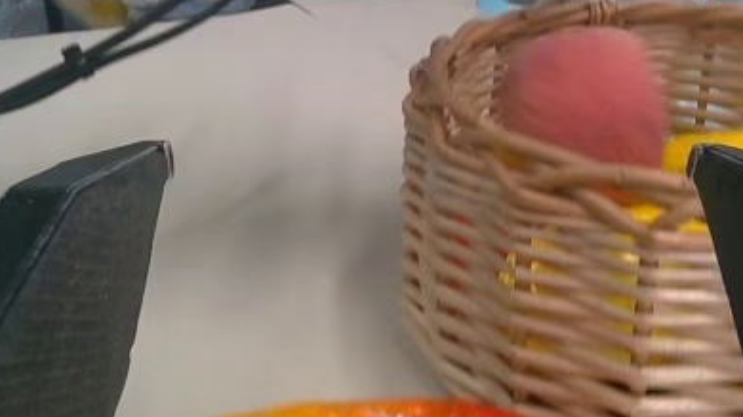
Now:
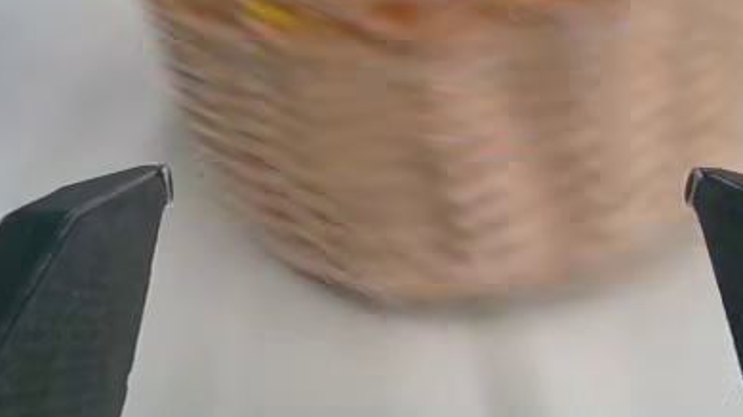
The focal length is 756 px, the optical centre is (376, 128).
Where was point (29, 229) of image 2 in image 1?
on the gripper
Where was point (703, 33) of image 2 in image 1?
out of view
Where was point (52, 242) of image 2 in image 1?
on the gripper
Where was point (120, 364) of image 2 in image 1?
on the gripper
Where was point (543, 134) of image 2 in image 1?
out of view
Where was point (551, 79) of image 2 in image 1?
out of view
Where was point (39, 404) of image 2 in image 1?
on the gripper
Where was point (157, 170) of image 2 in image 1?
on the gripper
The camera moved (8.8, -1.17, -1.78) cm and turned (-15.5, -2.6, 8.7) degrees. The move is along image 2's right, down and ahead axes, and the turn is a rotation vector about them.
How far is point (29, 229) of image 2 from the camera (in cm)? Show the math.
In image 1: it moves with the camera, so can't triangulate
Depth ~ 7.2 cm
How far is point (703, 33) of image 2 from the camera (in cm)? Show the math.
In image 1: out of view, so can't triangulate
Depth ~ 17.4 cm
